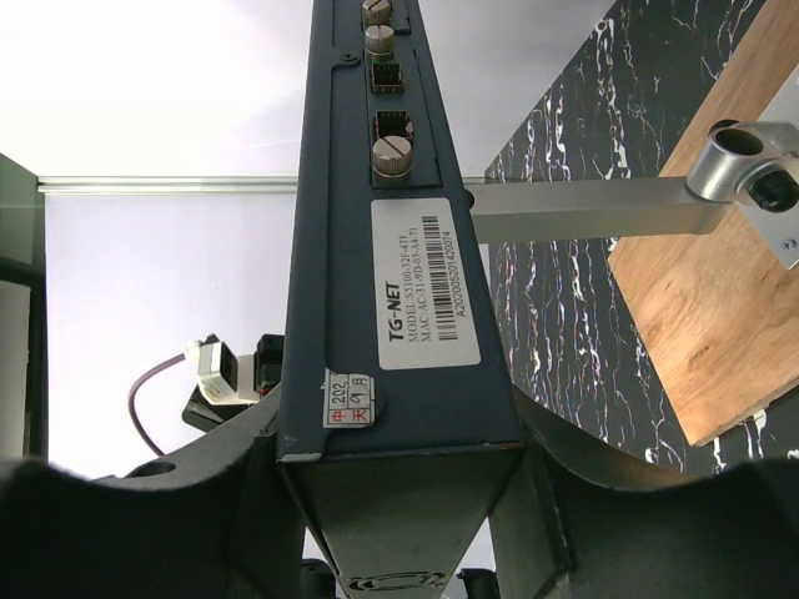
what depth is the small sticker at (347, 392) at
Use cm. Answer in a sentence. The camera is 8.9 cm from the small sticker at (347, 392).
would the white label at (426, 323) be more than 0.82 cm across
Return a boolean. True
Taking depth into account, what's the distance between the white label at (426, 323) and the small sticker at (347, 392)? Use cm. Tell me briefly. Approximately 2.2 cm.
